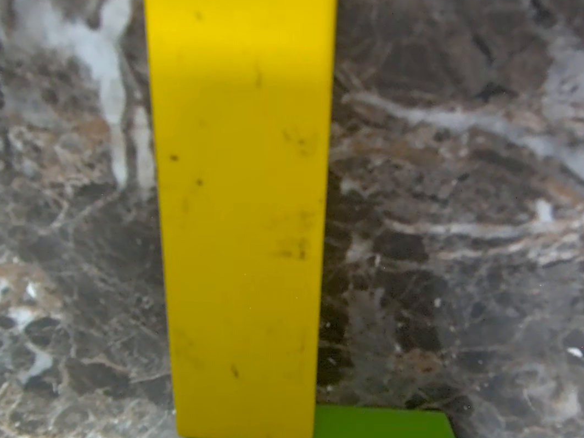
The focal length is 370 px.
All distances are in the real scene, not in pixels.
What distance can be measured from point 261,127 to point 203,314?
0.035m

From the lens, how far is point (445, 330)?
0.083m

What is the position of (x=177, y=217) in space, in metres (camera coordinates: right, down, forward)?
(-0.020, 0.000, 0.068)

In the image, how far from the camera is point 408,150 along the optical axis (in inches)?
2.93

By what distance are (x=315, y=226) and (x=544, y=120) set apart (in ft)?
0.163

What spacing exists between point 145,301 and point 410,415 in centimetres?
6.7

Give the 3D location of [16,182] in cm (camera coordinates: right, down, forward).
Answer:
(-6.0, -0.7, 8.5)

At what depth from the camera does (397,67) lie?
0.234ft

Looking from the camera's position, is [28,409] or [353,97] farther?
[28,409]

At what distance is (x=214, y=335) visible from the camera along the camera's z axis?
72 mm

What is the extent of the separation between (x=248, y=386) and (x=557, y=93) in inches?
3.20

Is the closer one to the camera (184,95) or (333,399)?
(184,95)

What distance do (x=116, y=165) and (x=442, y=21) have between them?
71mm

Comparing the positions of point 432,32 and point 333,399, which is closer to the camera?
point 432,32

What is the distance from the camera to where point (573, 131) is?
2.78 inches

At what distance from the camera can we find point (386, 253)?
80 millimetres

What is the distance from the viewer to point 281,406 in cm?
7.4

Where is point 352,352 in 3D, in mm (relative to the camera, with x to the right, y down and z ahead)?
(15, 30, 86)

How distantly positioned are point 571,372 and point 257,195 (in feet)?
0.273

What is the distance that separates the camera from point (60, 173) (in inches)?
3.30

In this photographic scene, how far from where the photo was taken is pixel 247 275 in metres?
0.068
